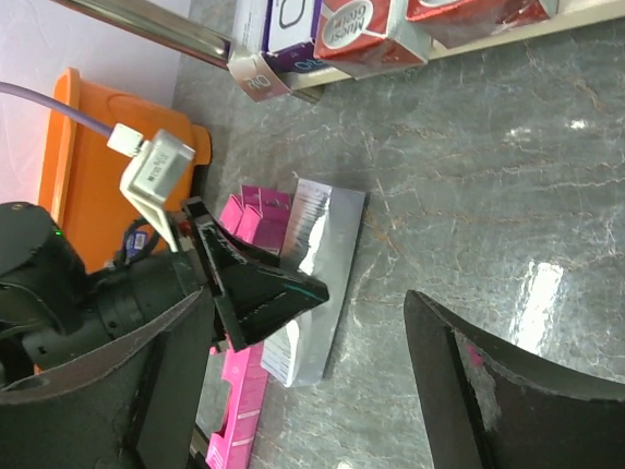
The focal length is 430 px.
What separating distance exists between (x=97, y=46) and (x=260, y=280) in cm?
56.7

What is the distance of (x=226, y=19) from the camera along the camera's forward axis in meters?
0.568

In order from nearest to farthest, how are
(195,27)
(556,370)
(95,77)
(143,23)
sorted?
1. (556,370)
2. (143,23)
3. (195,27)
4. (95,77)

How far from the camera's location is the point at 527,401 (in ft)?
0.213

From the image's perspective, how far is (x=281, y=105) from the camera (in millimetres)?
456

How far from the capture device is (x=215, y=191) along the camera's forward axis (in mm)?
546

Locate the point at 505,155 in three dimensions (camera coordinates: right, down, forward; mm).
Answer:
(123, -50, 271)

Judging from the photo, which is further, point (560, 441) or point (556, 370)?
point (556, 370)

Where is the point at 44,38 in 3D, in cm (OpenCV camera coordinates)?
(-39.2, -28.6, 62.3)

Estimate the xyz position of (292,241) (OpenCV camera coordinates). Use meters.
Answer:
(-0.016, 0.006, 0.358)

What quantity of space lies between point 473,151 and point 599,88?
0.077m

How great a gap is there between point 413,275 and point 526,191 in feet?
0.316

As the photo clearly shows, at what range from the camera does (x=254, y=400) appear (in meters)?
0.423

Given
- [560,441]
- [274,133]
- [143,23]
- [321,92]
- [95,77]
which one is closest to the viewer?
[560,441]

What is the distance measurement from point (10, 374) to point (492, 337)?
0.930 ft

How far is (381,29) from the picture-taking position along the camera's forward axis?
22.1 centimetres

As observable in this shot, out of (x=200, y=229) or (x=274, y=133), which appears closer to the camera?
(x=200, y=229)

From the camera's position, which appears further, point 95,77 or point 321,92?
point 95,77

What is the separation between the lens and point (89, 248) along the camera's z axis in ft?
1.570

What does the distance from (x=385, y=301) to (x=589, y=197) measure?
15.4cm

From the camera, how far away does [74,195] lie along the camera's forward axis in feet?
1.495

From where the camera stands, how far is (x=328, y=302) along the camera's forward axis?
0.354 metres

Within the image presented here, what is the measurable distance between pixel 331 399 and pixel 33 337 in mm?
228
